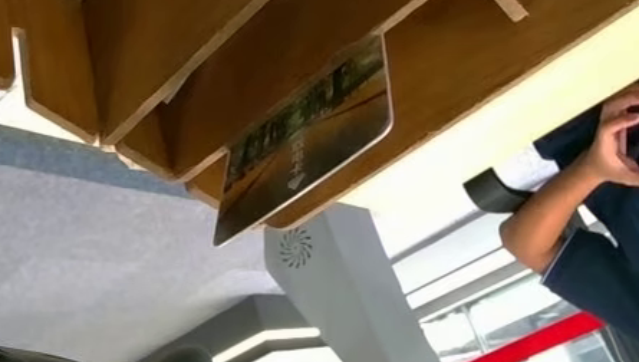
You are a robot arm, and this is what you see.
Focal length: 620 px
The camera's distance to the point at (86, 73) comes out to 169 millimeters.
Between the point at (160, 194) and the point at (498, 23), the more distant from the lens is the point at (160, 194).
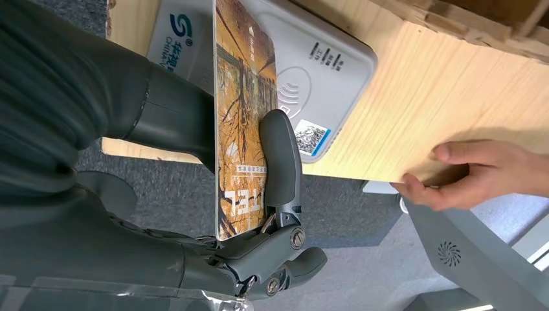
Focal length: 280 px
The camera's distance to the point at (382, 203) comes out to 1642 millimeters.
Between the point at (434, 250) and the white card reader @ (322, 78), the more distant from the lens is the point at (434, 250).
